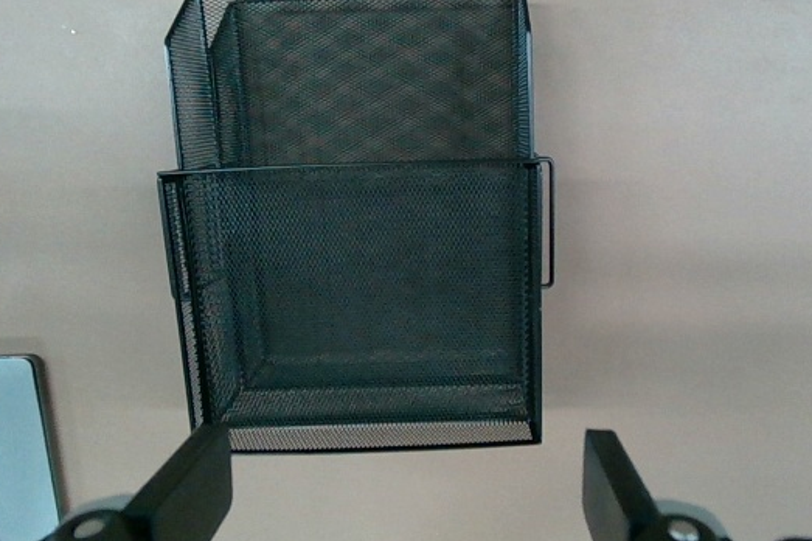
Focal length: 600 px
(1) In the wrist view, how should the gripper be shifted to sit in line with the black basket seen at (357, 216)? In cm, please.
Solution: 7.0 centimeters to the left; 2.3 centimeters up
(2) How far to go forward till I'm level with the black basket seen at (357, 216)? In cm, please.
Solution: 38.0 centimeters
